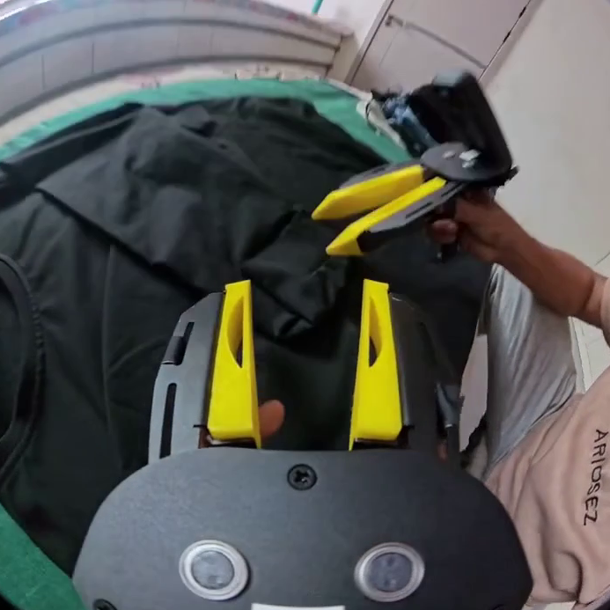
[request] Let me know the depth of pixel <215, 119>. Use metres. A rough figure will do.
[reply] 0.37 metres
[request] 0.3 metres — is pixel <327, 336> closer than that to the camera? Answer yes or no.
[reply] yes
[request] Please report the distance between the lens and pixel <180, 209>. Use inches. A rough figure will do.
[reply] 9 inches
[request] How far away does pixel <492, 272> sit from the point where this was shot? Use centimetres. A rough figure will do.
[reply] 40 centimetres
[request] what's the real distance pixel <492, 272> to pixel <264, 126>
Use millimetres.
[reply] 536 millimetres
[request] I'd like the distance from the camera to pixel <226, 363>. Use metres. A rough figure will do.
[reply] 0.08 metres
